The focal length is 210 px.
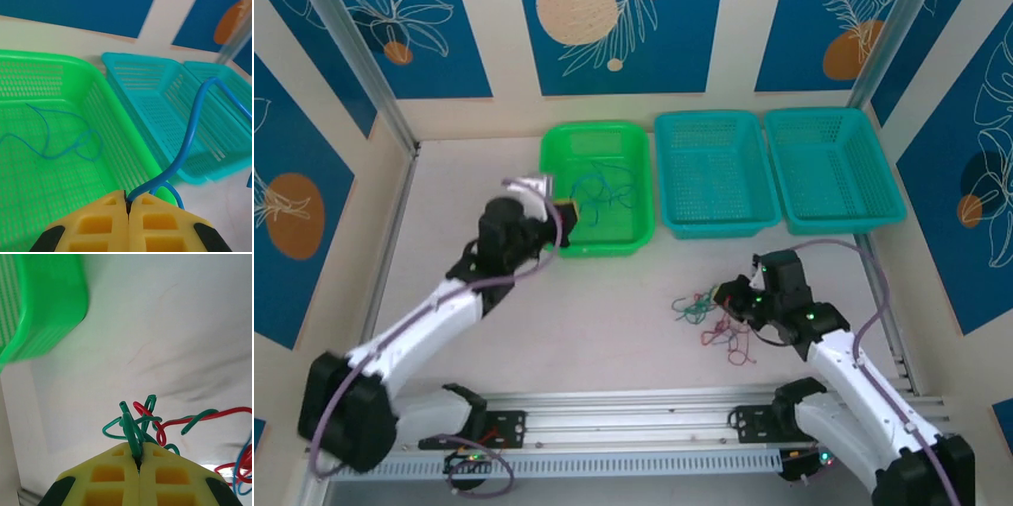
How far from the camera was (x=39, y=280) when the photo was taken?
0.740 ft

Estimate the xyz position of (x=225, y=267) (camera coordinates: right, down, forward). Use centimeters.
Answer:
(7.6, -8.6, 15.3)

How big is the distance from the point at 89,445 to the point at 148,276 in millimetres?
259

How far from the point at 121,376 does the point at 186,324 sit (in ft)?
0.35

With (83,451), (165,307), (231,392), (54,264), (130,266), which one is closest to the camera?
(231,392)

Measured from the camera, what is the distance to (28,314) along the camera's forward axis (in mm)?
211

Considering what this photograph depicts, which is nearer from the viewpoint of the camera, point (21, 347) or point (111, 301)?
point (111, 301)

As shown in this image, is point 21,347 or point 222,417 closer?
point 222,417

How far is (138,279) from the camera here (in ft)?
0.72

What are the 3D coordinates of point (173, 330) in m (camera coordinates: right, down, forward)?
(0.045, -0.047, 0.194)

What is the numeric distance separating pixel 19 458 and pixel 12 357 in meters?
0.49

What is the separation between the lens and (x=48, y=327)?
0.862 feet

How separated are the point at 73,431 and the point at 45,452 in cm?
16.7

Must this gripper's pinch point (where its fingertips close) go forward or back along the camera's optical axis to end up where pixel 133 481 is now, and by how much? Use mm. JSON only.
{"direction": "back", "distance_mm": 32}

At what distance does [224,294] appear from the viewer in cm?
15.6

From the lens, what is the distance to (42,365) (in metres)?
0.44

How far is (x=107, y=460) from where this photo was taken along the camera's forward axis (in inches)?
2.93

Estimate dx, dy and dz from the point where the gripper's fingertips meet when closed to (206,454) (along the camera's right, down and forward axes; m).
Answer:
(0.067, 0.034, 0.089)

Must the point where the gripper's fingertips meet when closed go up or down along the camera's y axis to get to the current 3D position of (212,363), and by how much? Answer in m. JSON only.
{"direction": "up", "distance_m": 0.048}

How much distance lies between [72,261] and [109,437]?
0.793 feet

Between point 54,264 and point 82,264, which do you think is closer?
point 54,264

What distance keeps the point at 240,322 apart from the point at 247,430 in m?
0.08

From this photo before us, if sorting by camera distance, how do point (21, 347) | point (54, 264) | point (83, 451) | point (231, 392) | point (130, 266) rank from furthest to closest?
point (83, 451)
point (21, 347)
point (54, 264)
point (130, 266)
point (231, 392)

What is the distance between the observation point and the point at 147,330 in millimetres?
217

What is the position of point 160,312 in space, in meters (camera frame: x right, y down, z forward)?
(0.035, -0.067, 0.202)

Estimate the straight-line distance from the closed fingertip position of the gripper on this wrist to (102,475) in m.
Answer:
0.03

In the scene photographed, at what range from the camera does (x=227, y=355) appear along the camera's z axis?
0.16m
